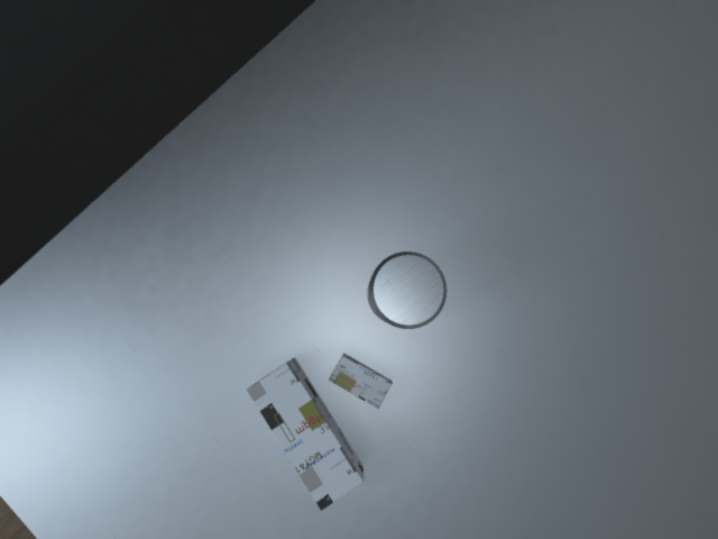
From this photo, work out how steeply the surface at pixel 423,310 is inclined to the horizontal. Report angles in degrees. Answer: 0°
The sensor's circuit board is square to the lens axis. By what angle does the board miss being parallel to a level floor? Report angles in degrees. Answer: 5°
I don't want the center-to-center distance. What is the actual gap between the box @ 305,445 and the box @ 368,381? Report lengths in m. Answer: 0.021 m
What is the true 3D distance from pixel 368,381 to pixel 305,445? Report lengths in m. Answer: 0.095 m
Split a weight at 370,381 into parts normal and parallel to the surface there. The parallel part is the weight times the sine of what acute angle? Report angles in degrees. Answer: 0°
